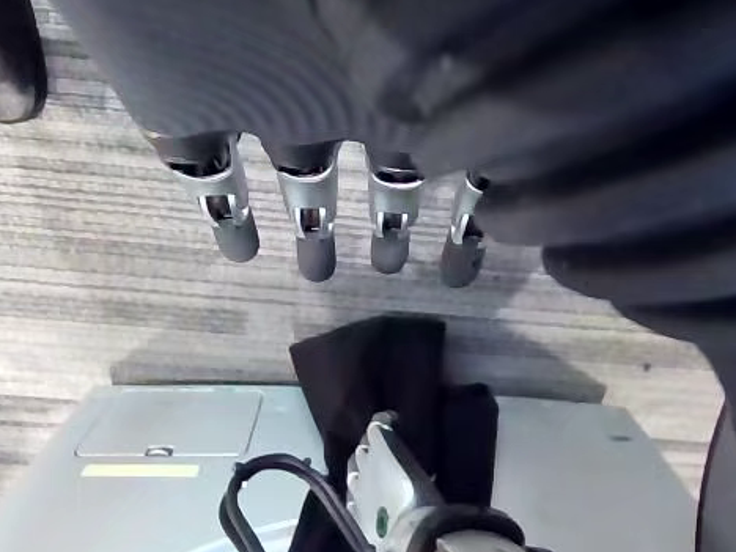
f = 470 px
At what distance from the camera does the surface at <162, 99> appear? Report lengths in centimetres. 8.0 cm.
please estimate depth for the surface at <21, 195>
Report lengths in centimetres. 58.8 cm.
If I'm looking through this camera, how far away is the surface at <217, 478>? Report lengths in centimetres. 36.6 cm.
